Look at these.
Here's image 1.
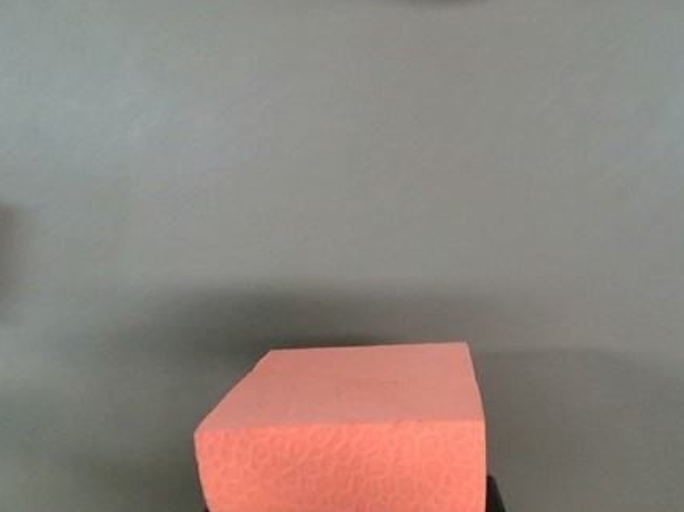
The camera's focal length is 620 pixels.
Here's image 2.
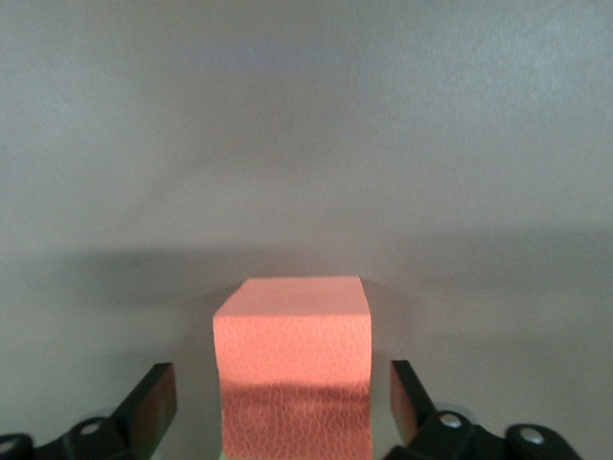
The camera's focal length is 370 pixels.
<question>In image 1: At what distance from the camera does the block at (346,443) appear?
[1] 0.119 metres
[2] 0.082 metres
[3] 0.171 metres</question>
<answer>1</answer>
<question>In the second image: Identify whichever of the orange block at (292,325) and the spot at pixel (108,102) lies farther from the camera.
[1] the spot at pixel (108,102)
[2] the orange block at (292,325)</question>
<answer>1</answer>
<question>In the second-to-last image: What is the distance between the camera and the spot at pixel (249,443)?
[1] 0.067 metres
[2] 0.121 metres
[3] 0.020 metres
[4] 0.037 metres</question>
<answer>2</answer>
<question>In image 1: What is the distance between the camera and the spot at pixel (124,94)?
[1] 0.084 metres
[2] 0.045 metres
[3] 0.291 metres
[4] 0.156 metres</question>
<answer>3</answer>
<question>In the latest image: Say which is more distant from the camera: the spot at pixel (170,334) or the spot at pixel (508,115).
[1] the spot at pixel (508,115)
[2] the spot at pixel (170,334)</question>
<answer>2</answer>
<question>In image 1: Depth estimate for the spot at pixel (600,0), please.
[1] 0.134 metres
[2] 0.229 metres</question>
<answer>2</answer>
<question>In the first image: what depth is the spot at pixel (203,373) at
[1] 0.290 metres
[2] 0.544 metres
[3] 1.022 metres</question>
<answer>1</answer>
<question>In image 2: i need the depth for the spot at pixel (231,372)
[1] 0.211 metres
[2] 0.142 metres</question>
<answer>2</answer>
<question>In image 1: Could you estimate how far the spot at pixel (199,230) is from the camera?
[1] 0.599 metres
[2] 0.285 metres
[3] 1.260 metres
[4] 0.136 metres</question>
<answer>2</answer>
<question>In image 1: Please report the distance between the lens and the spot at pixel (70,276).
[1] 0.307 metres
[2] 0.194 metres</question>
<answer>1</answer>
